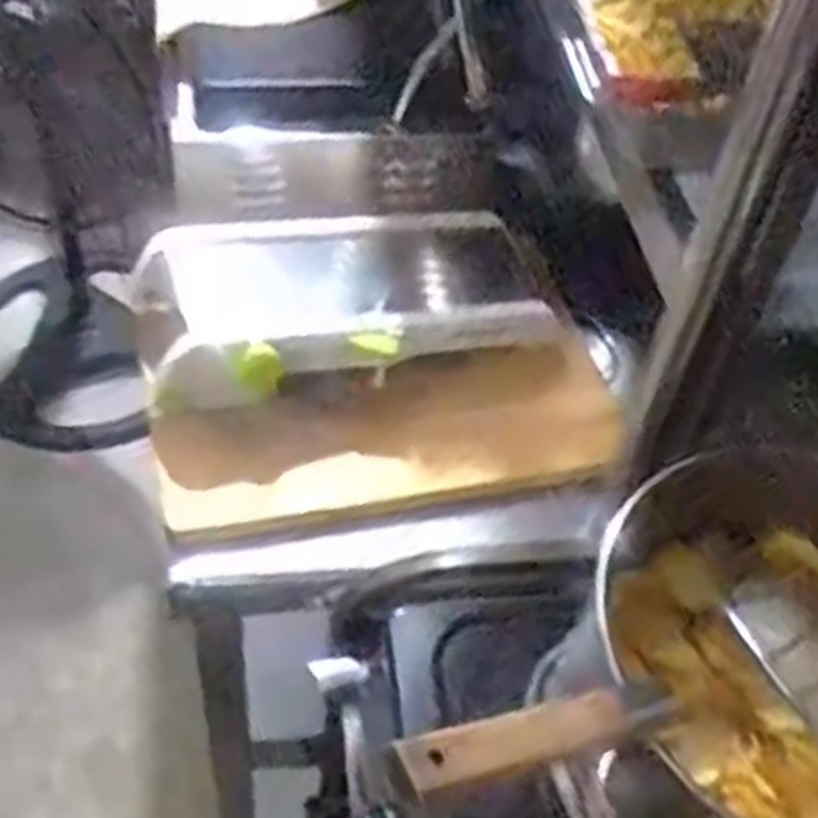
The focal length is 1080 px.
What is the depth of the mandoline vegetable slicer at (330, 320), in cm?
96.9
